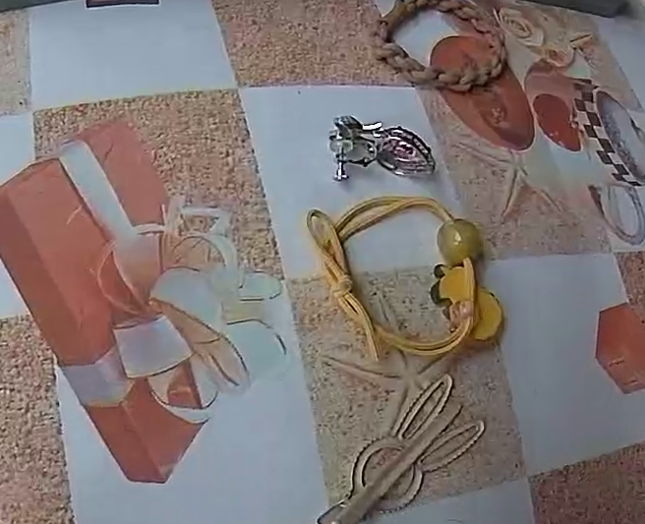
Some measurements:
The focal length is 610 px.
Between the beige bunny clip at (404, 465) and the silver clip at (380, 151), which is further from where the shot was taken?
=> silver clip
